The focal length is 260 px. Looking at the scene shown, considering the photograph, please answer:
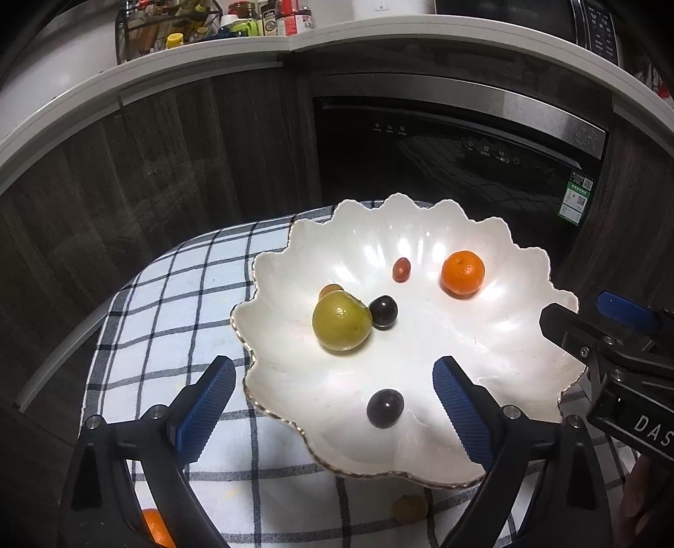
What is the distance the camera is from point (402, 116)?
392 mm

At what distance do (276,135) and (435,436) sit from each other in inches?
24.59

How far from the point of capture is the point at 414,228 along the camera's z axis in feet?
0.931

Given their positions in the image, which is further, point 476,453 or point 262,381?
point 262,381

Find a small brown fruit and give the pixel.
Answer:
(330, 288)

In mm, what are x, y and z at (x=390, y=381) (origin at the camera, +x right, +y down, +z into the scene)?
(46, 76, 195)

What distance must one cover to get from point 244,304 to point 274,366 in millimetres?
52

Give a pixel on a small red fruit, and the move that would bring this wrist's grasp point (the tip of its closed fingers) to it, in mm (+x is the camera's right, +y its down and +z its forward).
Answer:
[401,269], offset (73, -54, 136)

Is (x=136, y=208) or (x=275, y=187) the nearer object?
(x=136, y=208)

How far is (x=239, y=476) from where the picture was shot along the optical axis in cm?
14.8

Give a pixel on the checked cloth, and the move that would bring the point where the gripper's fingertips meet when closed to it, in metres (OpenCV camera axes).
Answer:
(177,304), offset (-0.192, -0.014, 0.146)

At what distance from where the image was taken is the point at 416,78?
32.0 cm

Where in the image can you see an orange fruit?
(154, 527)

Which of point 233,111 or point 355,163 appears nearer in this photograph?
point 233,111

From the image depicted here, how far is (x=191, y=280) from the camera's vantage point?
30.7 cm

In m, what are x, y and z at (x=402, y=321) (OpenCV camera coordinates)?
(0.065, 0.032, 0.237)

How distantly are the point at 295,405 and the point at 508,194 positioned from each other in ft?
1.480

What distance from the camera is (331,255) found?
0.905 ft

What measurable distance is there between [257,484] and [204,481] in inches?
1.80

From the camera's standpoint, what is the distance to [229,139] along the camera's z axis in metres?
0.436

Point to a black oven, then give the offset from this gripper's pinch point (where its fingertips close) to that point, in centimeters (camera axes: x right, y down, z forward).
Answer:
(442, 160), offset (20.2, -26.7, 27.1)

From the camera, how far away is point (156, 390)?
195mm

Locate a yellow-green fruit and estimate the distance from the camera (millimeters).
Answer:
(342, 321), 192 millimeters
